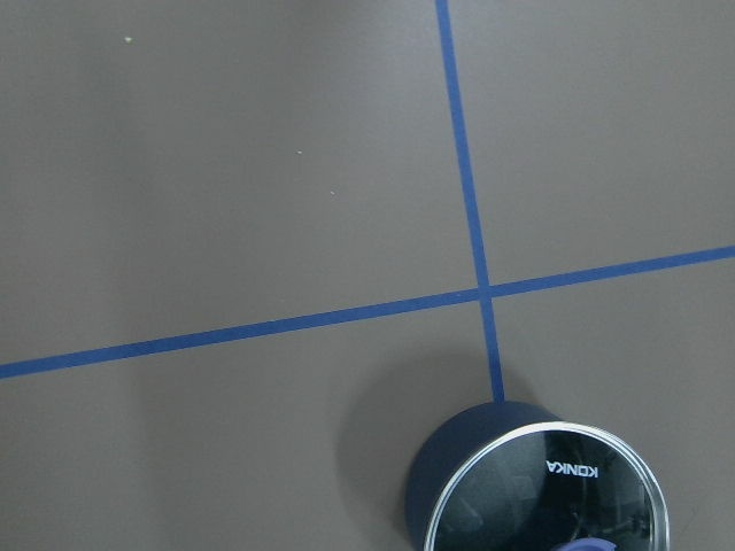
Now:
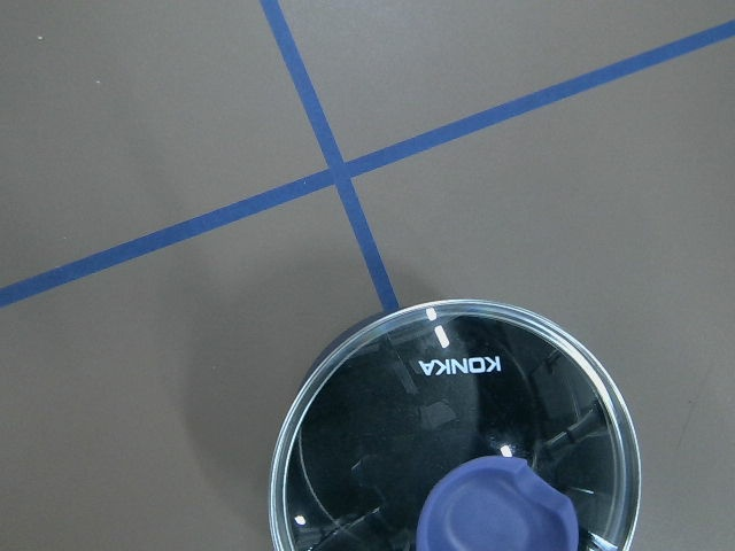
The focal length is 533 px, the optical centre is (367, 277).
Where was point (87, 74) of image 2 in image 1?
[325, 185]
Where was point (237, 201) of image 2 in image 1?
[408, 298]
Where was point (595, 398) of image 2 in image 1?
[644, 503]
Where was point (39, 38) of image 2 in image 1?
[299, 152]
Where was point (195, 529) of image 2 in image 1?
[325, 532]
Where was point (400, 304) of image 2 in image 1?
[505, 397]
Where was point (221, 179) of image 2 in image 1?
[400, 280]
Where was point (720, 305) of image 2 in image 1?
[731, 444]
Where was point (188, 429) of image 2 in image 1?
[337, 457]
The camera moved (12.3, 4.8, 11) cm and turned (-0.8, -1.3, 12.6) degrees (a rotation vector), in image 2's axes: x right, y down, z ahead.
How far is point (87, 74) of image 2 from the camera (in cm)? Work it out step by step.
Match in image 1: (325, 185)
Lens distortion: small
With the camera's turn undone = (325, 185) rotated by (0.8, 1.3, -12.6) degrees = (317, 188)
Shift in x = 317 - 87 = 230 px
Pixels from centre = 317 - 367 = -50 px
Depth = (focal length * move right - pixels from centre * move ahead) / shift = (533 * 12.3 - (-50) * 11) / 230 = (6555.9 - (-550)) / 230 = 7105.9 / 230 = 30.9 cm
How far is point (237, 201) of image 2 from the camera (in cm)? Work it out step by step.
Match in image 1: (408, 298)
Lens distortion: small
With the camera's turn undone = (408, 298) rotated by (0.8, 1.3, -12.6) degrees = (423, 280)
Shift in x = 423 - 237 = 186 px
Pixels from centre = 423 - 367 = 56 px
Depth = (focal length * move right - pixels from centre * move ahead) / shift = (533 * 12.3 - 56 * 11) / 186 = (6555.9 - 616) / 186 = 5939.9 / 186 = 31.9 cm
